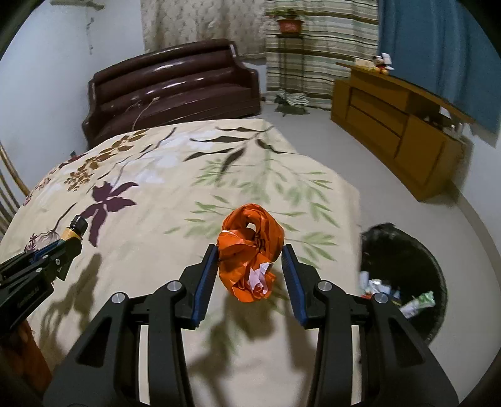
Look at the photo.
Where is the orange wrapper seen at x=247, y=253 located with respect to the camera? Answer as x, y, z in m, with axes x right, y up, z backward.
[-0.002, -0.028, -0.102]
